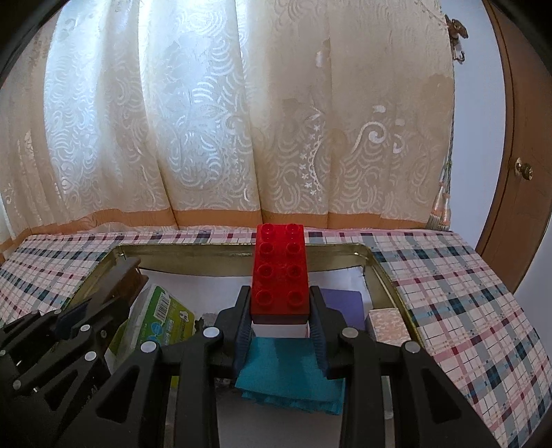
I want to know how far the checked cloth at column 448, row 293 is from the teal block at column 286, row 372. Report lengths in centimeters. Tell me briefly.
It's about 23.4 centimetres.

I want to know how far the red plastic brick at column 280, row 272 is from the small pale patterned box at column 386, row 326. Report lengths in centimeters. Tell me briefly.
It's about 8.5 centimetres.

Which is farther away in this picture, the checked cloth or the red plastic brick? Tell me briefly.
The checked cloth sits farther back.

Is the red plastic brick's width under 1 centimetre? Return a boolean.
False

